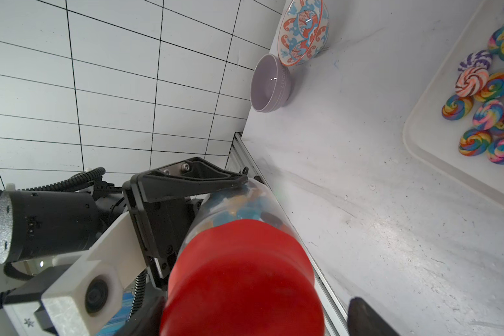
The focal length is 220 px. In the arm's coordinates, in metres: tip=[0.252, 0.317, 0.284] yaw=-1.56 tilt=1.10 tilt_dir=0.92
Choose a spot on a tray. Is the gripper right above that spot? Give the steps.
Tray: pixel (413, 138)
Going straight down, the gripper lands at: (257, 309)
Gap right in the image: about -0.038 m, after correcting for the viewing angle (in raw pixels, the point is right of the landing spot)
Gap up in the image: about 0.128 m
Image right, in the arm's axes = (cos(yaw), sin(yaw)) = (cos(-1.56), sin(-1.56)) = (0.011, -1.000)
Image up, in the arm's axes = (-sin(yaw), cos(yaw)) = (1.000, 0.011)
Move = gap right * image right + gap up * image up = -0.038 * (0.011, -1.000) + 0.128 * (1.000, 0.011) = (0.128, 0.039) m
New position = tip + move = (0.252, 0.317) + (0.128, 0.039) = (0.380, 0.356) m
Distance to move = sqrt(0.128^2 + 0.039^2) = 0.134 m
Lined up (within 0.02 m)? 0.134 >= 0.02, so no
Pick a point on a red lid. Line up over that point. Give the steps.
Red lid: pixel (242, 294)
Going straight down, the gripper lands at: (257, 309)
Gap right in the image: about 0.015 m, after correcting for the viewing angle (in raw pixels, the point is left of the landing spot)
Gap up in the image: about 0.013 m
Image right, in the arm's axes = (cos(yaw), sin(yaw)) = (cos(-1.56), sin(-1.56)) = (0.011, -1.000)
Image up, in the arm's axes = (-sin(yaw), cos(yaw)) = (1.000, 0.011)
Move = gap right * image right + gap up * image up = 0.015 * (0.011, -1.000) + 0.013 * (1.000, 0.011) = (0.013, -0.015) m
New position = tip + move = (0.252, 0.317) + (0.013, -0.015) = (0.265, 0.302) m
Distance to move = sqrt(0.013^2 + (-0.015)^2) = 0.01985 m
Already lined up (within 0.02 m)? 0.01985 < 0.02, so yes
